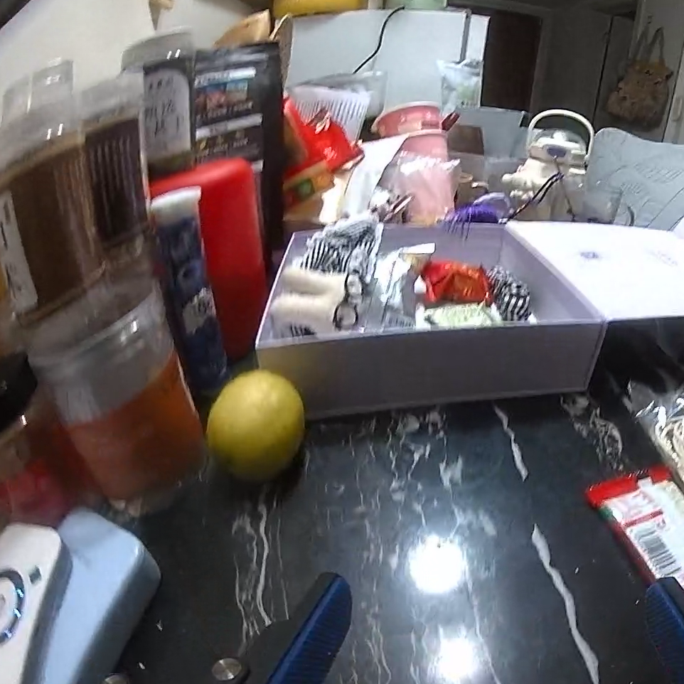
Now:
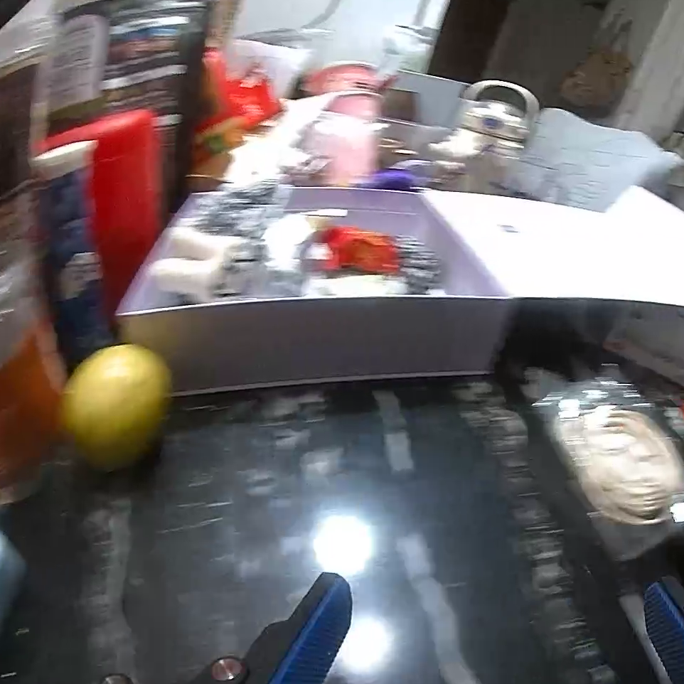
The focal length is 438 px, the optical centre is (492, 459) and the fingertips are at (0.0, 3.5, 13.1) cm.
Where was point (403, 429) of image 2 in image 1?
[514, 442]
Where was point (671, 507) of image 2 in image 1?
out of view
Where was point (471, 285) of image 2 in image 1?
[564, 310]
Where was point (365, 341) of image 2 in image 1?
[478, 365]
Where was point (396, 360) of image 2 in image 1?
[503, 381]
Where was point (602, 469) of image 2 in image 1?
out of view
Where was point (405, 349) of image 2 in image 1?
[512, 371]
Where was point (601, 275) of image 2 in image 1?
[679, 294]
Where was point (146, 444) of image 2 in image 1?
[288, 459]
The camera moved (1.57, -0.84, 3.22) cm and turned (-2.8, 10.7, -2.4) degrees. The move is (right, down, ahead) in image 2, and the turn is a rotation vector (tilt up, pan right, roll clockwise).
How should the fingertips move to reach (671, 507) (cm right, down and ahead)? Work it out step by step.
Match in image 1: out of view, so can't triangulate
Depth by eye ~ 24.3 cm
Right of the camera ~ 10.6 cm
Down from the camera ~ 2.8 cm
From the fingertips = (right, down, depth) - fingertips = (10.6, 2.8, 24.3) - (0.0, 3.5, 13.1) = (10.6, -0.7, 11.2) cm
Would closing now pinch that exact spot? no
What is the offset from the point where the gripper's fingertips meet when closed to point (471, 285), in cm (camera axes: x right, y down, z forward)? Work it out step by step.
Match in image 1: (564, 310)
Lens distortion: too large to triangulate
Depth by eye ~ 29.0 cm
Right of the camera ~ -1.5 cm
Down from the camera ~ -12.2 cm
From the fingertips = (right, down, depth) - fingertips = (-1.5, -12.2, 29.0) - (0.0, 3.5, 13.1) = (-1.5, -15.7, 15.9) cm
Would closing now pinch that exact spot? no
